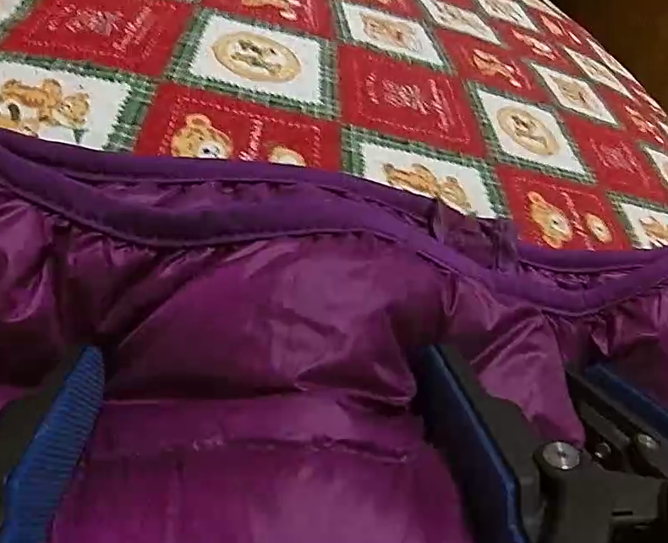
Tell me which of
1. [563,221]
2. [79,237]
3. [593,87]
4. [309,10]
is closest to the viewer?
[79,237]

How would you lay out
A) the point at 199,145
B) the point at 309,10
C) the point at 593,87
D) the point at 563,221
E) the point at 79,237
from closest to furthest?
the point at 79,237, the point at 199,145, the point at 563,221, the point at 309,10, the point at 593,87

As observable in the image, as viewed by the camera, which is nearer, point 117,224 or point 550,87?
point 117,224

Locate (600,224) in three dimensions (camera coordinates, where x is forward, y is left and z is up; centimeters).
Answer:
(30.5, -17.4, 2.5)

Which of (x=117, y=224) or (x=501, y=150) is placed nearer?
(x=117, y=224)

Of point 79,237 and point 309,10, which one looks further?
point 309,10

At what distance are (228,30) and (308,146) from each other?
12.2 cm

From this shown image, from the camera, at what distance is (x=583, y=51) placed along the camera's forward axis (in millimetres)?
574

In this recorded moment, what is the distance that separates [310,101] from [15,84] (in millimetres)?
162

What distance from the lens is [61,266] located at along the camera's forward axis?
132 mm

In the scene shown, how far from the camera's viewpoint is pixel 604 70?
550mm

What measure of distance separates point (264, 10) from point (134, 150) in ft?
0.65

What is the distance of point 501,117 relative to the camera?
35.3cm

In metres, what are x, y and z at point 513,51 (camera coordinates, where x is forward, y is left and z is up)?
(0.466, -0.187, 0.212)

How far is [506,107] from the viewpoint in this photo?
367 mm

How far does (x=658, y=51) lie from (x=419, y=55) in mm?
2226

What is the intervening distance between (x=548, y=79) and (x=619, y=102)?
117 millimetres

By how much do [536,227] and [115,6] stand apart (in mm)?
297

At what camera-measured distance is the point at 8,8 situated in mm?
252

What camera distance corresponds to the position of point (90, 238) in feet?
0.44

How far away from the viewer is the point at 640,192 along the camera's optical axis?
360 millimetres

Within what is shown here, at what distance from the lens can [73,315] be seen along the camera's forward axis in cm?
13.4

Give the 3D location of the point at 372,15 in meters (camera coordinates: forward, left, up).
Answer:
(0.406, -0.038, 0.215)
